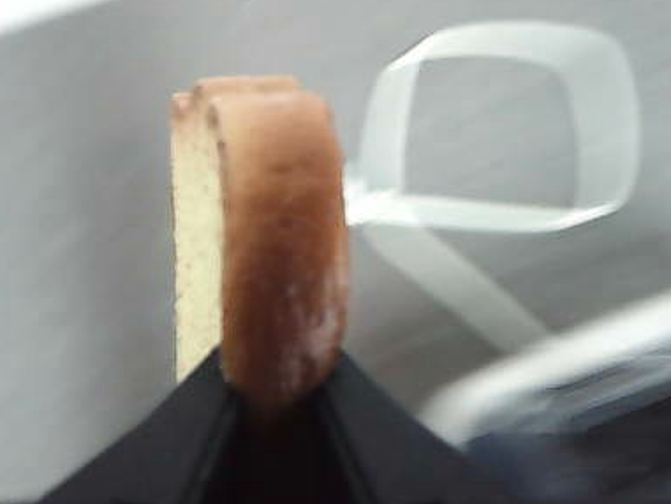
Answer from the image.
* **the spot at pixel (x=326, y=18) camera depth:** 0.655 m
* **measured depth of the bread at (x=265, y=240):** 0.098 m
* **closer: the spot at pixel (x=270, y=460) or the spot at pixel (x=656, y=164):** the spot at pixel (x=270, y=460)
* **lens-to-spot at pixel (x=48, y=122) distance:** 0.601 m
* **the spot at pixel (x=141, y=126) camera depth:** 0.605 m
